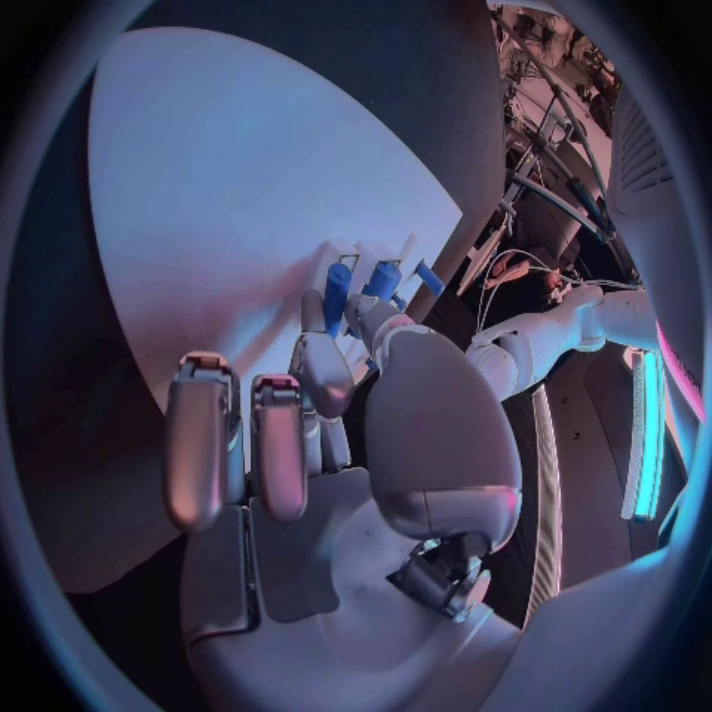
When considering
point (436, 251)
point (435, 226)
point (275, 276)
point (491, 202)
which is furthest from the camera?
point (491, 202)

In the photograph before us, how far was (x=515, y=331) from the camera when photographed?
0.937 feet

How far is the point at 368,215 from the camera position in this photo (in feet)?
0.413

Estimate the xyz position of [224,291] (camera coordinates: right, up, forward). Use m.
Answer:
(-0.061, 0.025, 0.084)

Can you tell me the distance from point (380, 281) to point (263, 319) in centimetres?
8.6

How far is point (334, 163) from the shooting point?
8.2 cm

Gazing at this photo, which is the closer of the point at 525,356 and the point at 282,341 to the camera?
the point at 282,341

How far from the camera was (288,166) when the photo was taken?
68 millimetres

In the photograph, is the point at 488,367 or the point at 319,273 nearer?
the point at 319,273

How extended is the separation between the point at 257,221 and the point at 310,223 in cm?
3.1

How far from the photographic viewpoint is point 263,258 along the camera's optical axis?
0.295ft

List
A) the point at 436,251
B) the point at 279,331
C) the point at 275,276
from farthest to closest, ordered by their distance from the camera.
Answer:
1. the point at 436,251
2. the point at 279,331
3. the point at 275,276

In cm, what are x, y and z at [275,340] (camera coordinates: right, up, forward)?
(-5.6, 0.9, 14.1)

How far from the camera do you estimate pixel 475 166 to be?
19.6cm

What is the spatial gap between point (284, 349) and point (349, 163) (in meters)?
0.118

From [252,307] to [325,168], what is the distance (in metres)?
0.072

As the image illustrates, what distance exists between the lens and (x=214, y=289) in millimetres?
79

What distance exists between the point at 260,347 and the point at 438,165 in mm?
200

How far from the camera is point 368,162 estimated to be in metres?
0.095

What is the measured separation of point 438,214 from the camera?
0.205m

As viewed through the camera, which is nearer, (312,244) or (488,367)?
(312,244)

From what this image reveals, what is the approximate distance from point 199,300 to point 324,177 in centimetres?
7.6

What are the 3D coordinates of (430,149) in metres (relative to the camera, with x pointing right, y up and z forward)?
(0.065, 0.134, 0.121)
